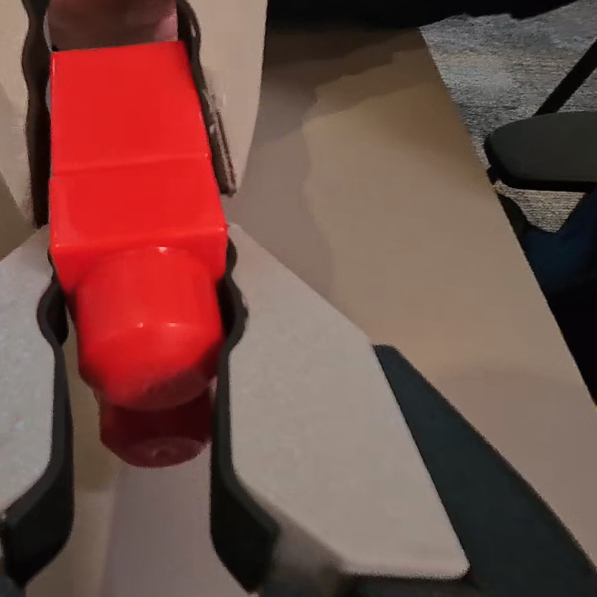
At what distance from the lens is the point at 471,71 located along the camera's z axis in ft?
5.737

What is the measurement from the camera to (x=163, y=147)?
0.107 metres

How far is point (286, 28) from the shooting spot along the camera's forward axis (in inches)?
13.40

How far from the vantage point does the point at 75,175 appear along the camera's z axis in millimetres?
100

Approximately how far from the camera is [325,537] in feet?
0.228

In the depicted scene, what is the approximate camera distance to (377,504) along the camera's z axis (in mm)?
75

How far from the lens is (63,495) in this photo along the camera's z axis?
0.234 ft

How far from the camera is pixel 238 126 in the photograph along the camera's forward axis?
0.413ft

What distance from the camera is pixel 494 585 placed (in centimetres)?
7.0
